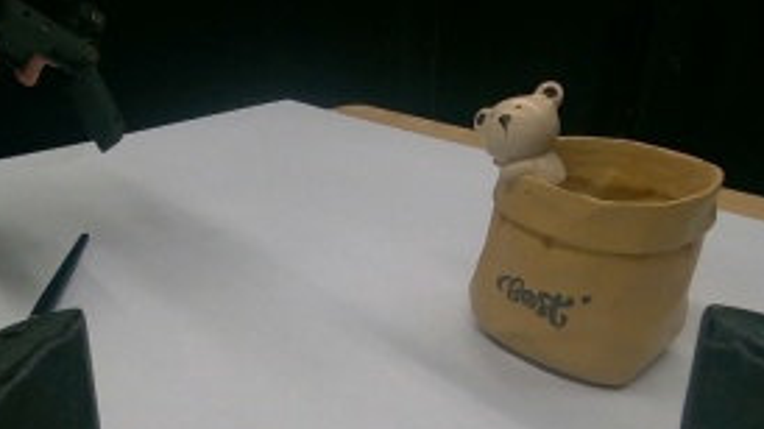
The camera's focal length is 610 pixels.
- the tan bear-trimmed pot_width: 3.0 inches
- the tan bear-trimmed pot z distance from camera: 8.1 inches
